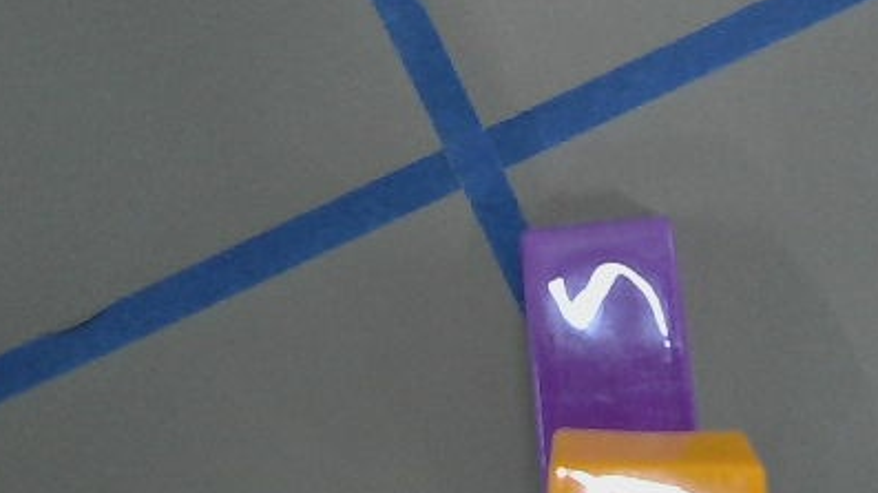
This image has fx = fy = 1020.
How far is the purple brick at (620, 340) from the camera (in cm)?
20.1
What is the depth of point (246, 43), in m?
0.23
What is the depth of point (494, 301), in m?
0.23
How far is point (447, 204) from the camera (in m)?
0.23
